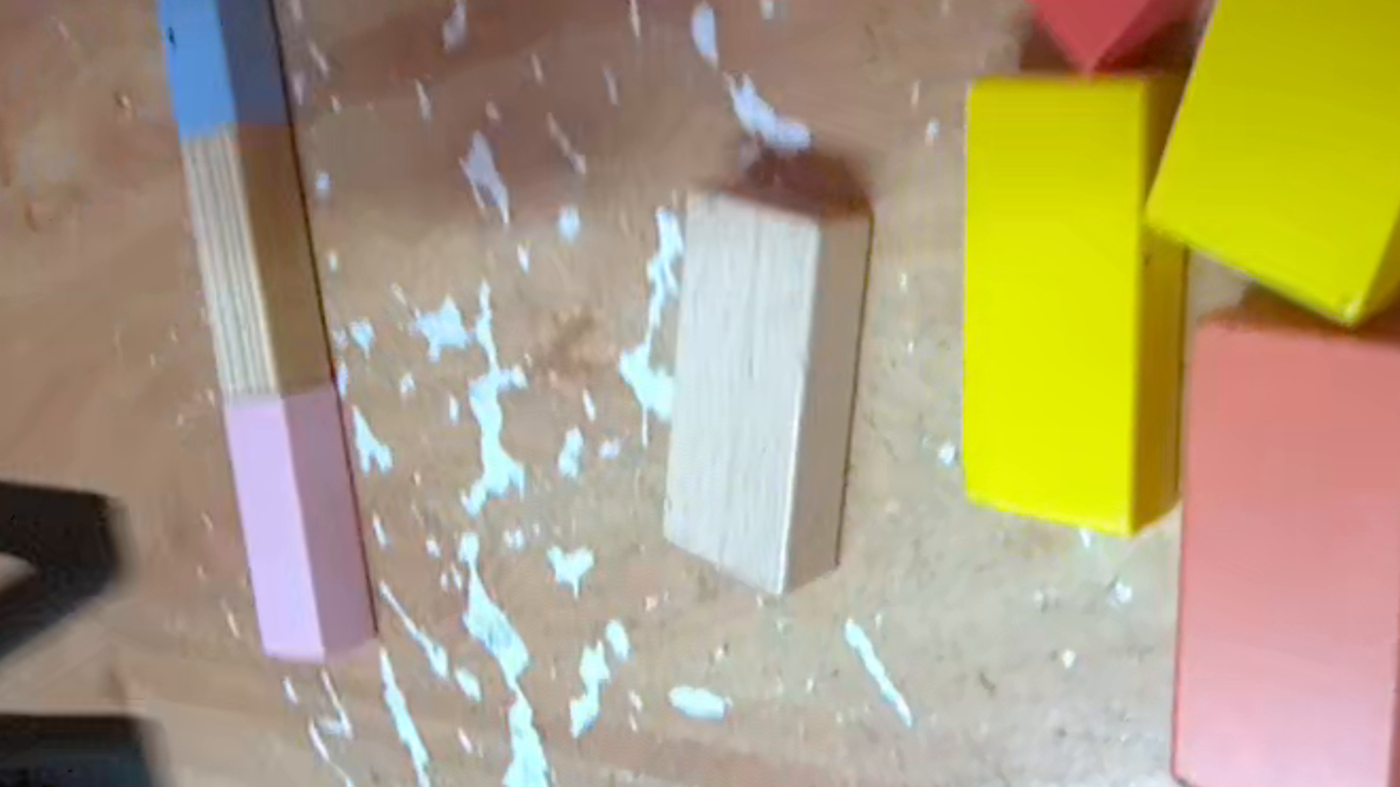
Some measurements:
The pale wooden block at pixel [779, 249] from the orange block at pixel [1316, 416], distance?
~0.091 m
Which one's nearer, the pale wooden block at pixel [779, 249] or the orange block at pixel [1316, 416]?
the orange block
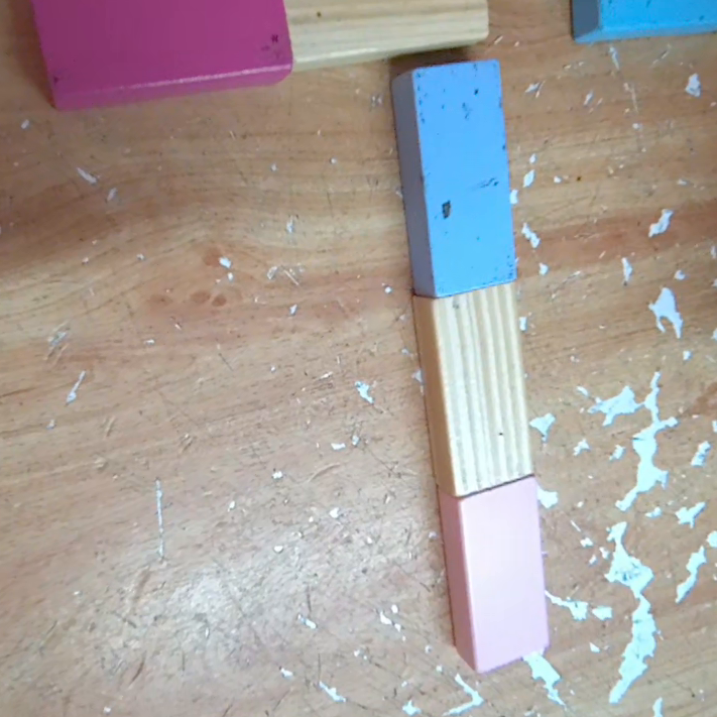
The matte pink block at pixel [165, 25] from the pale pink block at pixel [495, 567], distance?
~0.178 m
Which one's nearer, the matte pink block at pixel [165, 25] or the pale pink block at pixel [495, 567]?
the matte pink block
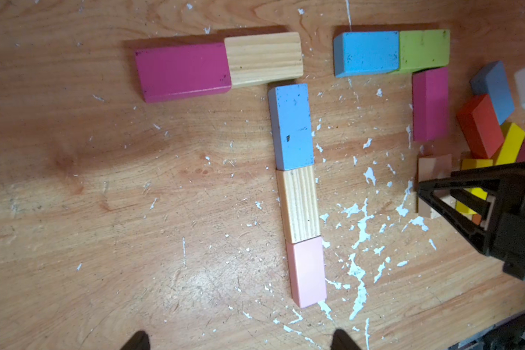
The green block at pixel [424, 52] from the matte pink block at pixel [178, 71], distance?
~0.221 m
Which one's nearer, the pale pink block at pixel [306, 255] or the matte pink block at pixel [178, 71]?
the matte pink block
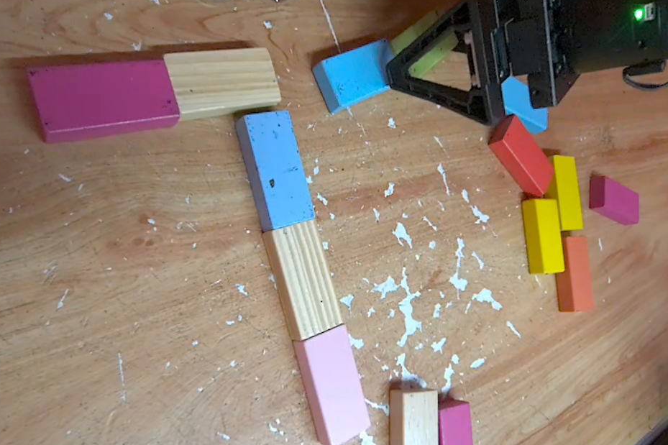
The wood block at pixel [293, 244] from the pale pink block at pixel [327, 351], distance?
~0.061 m
